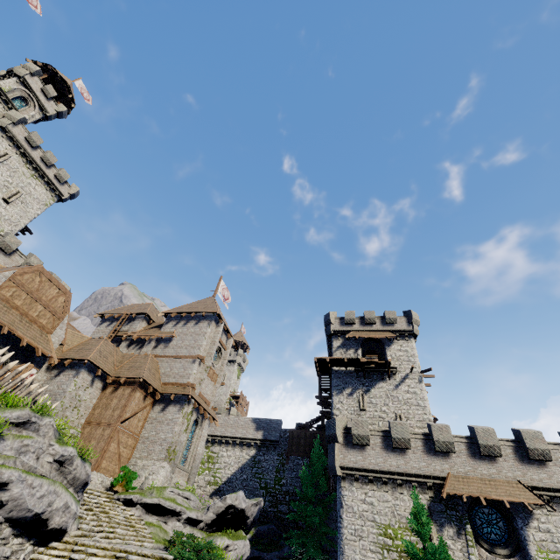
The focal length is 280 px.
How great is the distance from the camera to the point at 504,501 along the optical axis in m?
17.9

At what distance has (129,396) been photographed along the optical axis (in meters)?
22.3

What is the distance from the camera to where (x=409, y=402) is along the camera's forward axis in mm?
29062

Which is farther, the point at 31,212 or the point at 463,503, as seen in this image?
the point at 31,212

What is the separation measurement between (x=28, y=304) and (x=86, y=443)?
10759 mm

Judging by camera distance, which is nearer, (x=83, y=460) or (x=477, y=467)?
(x=83, y=460)

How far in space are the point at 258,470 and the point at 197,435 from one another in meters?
13.0

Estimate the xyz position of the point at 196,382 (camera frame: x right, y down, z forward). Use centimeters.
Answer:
(-799, 983, 2677)

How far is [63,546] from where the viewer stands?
11.4 meters

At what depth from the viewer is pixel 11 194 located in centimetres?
3481

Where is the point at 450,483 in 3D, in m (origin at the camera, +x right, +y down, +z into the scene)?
(11.76, 14.05, 19.34)

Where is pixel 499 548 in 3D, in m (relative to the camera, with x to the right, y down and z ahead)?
(13.93, 17.05, 17.80)

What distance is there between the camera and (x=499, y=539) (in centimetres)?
1820

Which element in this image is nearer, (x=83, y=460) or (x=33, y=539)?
(x=33, y=539)

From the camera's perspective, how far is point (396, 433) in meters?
21.9

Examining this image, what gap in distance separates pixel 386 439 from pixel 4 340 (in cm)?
2718

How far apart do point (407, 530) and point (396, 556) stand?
162cm

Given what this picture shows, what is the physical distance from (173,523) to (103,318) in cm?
2369

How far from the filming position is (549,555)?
55.2 feet

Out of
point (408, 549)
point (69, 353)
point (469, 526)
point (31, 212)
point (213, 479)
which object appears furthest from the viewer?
point (31, 212)

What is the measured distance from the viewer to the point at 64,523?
11.5m

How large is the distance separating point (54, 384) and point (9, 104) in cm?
3981

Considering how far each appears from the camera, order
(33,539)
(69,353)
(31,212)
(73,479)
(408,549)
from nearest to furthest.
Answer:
(33,539)
(73,479)
(408,549)
(69,353)
(31,212)
